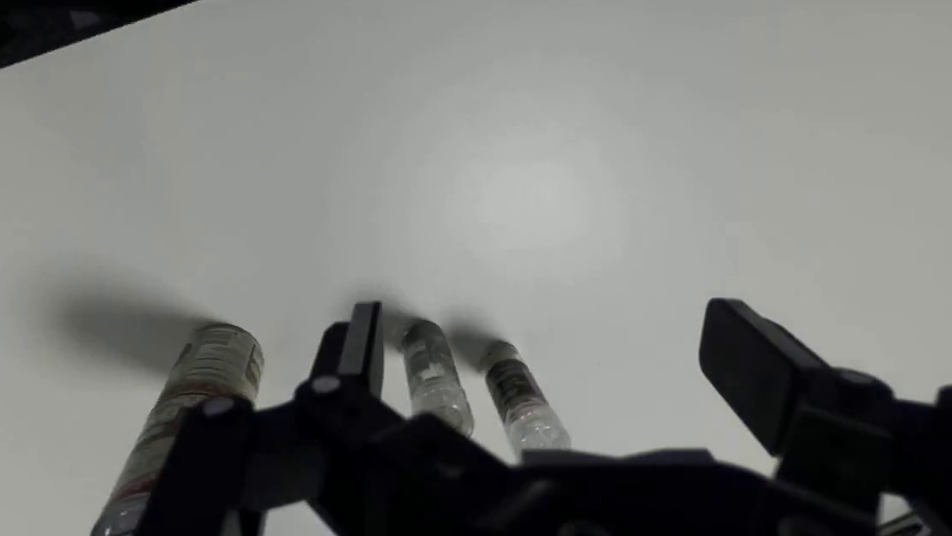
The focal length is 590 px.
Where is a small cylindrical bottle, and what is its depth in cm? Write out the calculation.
Position in the image: (435, 390)
Edges: (409, 388), (456, 373)
Size in the image = sqrt((456 - 409)^2 + (388 - 373)^2) = 49 px
Actual size: about 3.9 cm
Distance = focal length * actual size / size in the image = 590 * 3.9 / 49 = 47.0 cm
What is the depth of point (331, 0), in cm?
44.2
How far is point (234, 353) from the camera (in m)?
0.488
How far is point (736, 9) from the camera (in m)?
0.487
